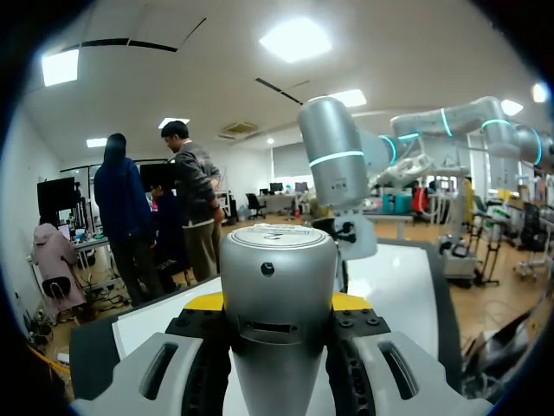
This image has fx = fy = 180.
front-most of the spot at <432, 212>, the spot at <272, 258>:
The spot at <272, 258>
the spot at <373, 83> distance from lens:
2.09 m
sensor-to-spot at <273, 129> distance:
4.57 m
dist the spot at <373, 83> to the spot at <170, 120>:
3.81 m
